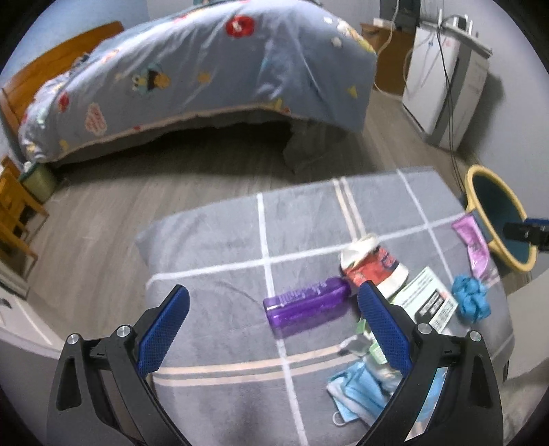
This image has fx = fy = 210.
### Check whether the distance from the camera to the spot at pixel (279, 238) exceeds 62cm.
No

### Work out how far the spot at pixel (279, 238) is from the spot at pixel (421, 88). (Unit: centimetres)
108.5cm

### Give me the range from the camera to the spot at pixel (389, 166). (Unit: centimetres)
66.1cm

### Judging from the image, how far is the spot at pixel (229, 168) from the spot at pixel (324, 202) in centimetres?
47.5cm

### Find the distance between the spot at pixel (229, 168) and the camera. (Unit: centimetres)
67.7cm

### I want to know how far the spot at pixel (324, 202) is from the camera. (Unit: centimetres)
28.9cm

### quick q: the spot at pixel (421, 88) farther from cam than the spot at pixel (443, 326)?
Yes

